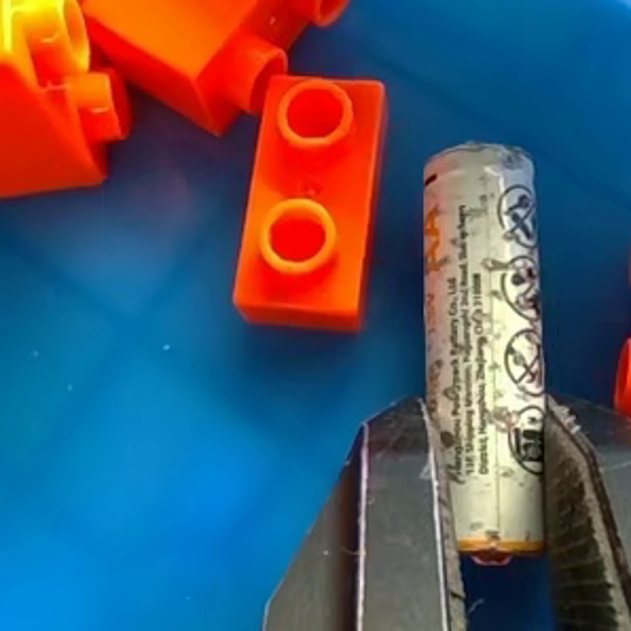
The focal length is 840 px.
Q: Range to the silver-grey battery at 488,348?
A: In camera coordinates, the silver-grey battery at 488,348 has a depth of 96 millimetres.
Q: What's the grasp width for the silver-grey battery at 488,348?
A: The silver-grey battery at 488,348 is approximately 13 millimetres in width.
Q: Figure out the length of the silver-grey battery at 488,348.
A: Measured along its longest side, the silver-grey battery at 488,348 is about 49 millimetres.
